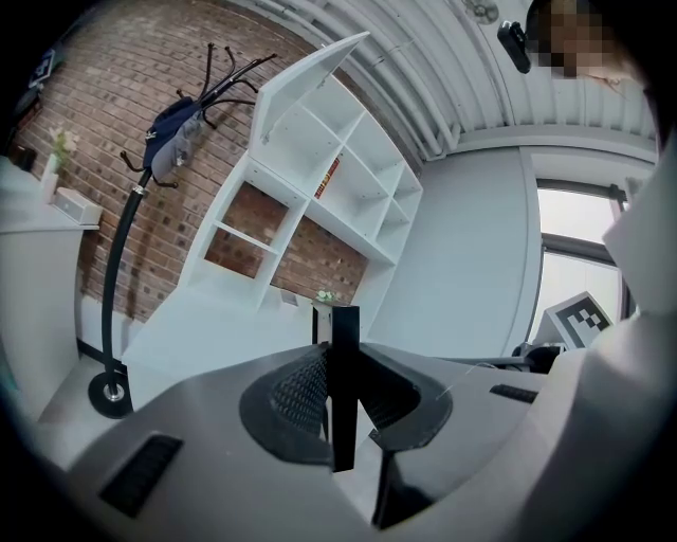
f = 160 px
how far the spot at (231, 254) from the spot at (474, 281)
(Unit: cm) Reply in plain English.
From the spot at (231, 254) to the spot at (474, 281) it is 153.4 cm.

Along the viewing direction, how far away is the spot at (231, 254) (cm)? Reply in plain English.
The spot at (231, 254) has a depth from the camera of 74.9 cm.

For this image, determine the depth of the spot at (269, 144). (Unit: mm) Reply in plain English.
The spot at (269, 144) is at a depth of 664 mm.

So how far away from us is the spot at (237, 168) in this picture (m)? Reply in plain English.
The spot at (237, 168) sits 0.446 m from the camera.

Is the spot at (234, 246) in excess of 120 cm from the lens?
nope

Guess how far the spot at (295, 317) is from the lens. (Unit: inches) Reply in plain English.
The z-distance from the camera to the spot at (295, 317) is 29.9 in.

